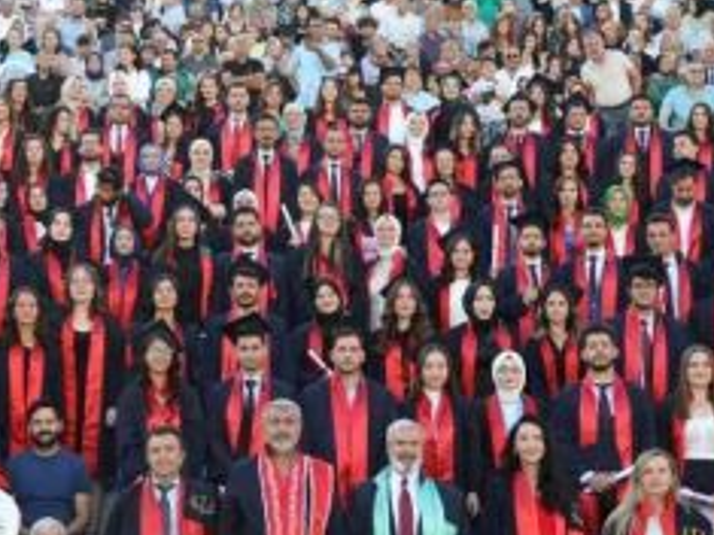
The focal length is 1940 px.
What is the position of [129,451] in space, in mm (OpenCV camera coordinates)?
(-1047, 848, 8866)

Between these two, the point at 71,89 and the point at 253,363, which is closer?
the point at 253,363

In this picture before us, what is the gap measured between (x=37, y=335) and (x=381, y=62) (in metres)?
6.68

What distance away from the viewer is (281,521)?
8381 mm

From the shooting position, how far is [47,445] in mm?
8615

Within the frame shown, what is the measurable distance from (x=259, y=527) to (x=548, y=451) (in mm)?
1341

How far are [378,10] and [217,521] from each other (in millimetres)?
10835

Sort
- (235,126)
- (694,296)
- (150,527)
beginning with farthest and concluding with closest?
(235,126)
(694,296)
(150,527)

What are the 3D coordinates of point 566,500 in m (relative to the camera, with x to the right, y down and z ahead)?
(0.92, 1.03, 8.73)

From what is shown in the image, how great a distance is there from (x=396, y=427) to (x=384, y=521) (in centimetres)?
43

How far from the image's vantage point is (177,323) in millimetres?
10255

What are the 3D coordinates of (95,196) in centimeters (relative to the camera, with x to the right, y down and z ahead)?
(-155, -42, 1141)

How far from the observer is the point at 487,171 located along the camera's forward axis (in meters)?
12.4

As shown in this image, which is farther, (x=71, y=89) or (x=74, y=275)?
(x=71, y=89)

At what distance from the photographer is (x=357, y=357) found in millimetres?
9104

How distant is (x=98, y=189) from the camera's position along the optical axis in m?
11.4

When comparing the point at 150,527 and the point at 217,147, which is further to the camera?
the point at 217,147

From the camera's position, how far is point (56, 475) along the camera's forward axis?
27.9 ft

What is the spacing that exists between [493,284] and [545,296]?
444 mm

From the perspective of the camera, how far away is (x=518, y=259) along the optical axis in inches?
434

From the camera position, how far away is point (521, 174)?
11.7 metres

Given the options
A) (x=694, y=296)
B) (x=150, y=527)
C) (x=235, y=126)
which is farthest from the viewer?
(x=235, y=126)

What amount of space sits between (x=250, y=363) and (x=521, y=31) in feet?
28.8
